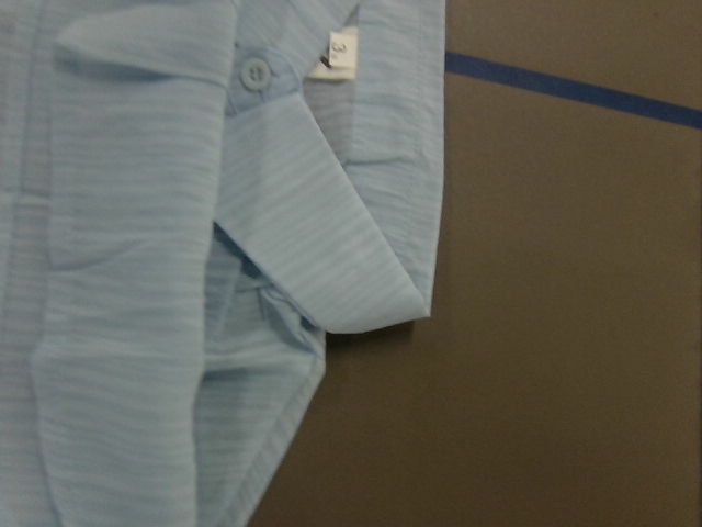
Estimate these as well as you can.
Point (485, 92) and point (246, 340) differ in depth, and the closer of them is point (246, 340).
Comparing how far point (629, 191) and point (410, 415) are from the camera, the nearer is point (410, 415).
Point (561, 63) is at a depth of 241 mm.
Between point (372, 19) and point (119, 504), the one closer to the camera is point (119, 504).
